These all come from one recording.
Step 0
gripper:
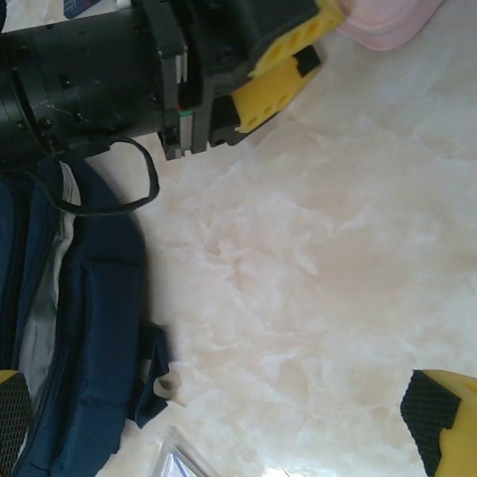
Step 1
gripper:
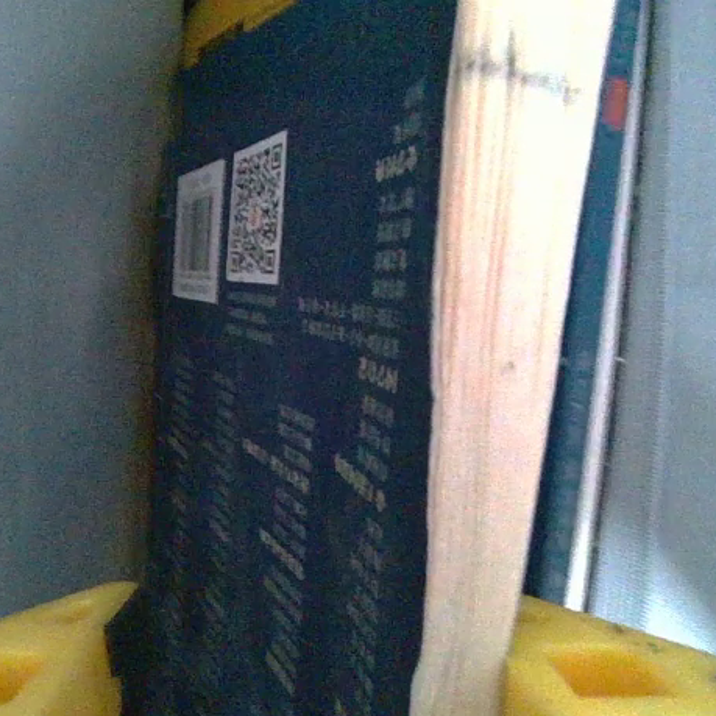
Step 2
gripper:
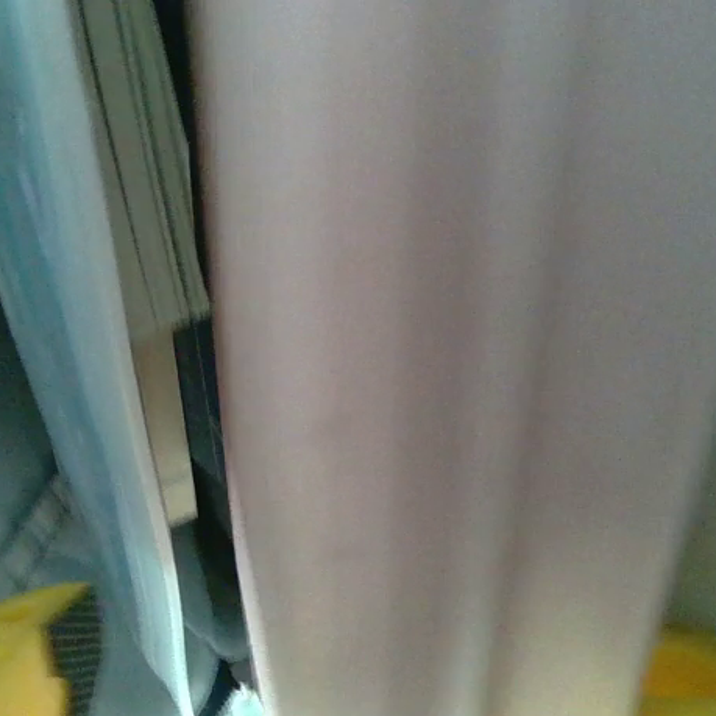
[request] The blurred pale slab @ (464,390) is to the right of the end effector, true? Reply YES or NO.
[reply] YES
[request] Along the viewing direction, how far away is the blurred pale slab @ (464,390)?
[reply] 6.7 cm
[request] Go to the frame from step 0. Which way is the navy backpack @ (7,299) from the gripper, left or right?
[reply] left
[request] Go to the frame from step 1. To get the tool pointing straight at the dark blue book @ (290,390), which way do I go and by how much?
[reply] 0.0 cm to the left, 2.8 cm up
